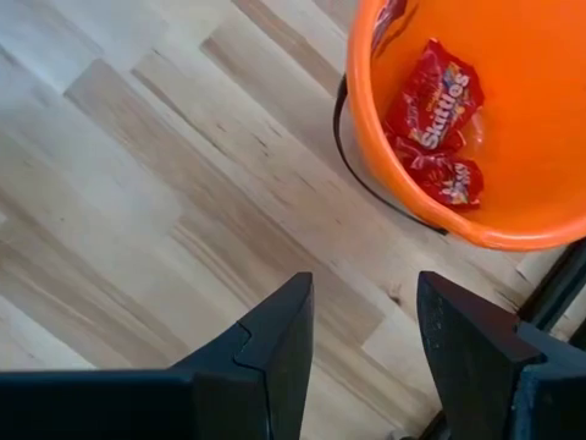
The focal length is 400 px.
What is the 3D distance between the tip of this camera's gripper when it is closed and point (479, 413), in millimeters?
44

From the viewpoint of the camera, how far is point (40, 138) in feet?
0.973

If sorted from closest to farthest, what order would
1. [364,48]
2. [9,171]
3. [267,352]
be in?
[267,352]
[364,48]
[9,171]

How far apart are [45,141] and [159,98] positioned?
0.274 feet

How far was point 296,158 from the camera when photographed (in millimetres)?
306

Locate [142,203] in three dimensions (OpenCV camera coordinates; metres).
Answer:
(-0.109, -0.012, 0.300)

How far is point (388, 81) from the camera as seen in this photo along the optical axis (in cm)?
29.2

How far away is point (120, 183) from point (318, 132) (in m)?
0.150

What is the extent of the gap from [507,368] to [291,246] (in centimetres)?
25.0

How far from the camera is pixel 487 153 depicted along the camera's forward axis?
0.949 ft

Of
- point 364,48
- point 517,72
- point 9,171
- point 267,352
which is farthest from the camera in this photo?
point 9,171

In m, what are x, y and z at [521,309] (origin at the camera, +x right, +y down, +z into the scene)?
(0.193, 0.076, 0.315)

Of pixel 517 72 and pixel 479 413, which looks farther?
pixel 517 72

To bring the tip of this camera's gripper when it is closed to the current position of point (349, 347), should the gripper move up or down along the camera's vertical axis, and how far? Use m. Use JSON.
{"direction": "down", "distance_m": 0.082}

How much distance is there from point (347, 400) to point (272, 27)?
0.296 meters

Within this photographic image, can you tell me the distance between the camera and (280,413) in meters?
0.068

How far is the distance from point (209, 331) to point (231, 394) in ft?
0.891

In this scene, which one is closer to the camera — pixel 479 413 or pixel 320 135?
pixel 479 413

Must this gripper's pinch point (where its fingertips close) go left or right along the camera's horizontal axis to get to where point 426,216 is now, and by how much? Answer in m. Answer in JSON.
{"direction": "right", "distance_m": 0.038}

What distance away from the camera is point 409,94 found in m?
0.291

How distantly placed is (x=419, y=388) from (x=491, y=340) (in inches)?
11.13

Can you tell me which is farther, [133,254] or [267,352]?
[133,254]

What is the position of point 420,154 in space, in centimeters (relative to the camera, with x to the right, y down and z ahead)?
(9.9, -5.1, 29.7)

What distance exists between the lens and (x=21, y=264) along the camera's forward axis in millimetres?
296

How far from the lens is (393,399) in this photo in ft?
1.021

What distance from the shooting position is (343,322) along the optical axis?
1.013ft

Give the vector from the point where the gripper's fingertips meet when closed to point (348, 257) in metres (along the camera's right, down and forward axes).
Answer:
(0.022, 0.011, 0.201)
